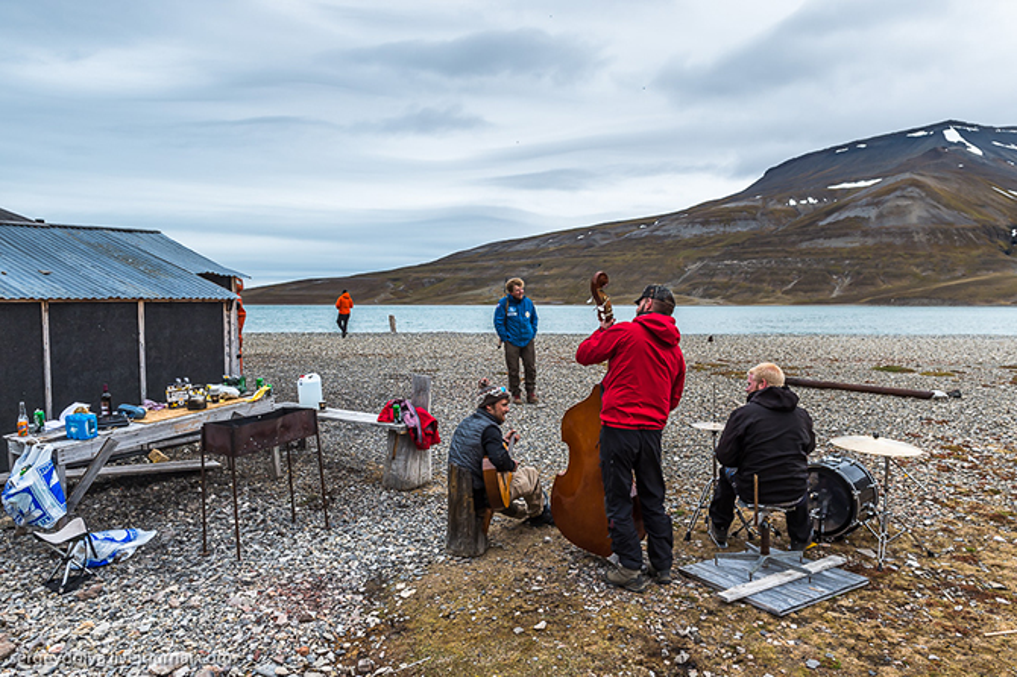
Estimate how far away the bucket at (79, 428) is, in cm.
632.8
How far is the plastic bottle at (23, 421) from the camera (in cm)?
646.1
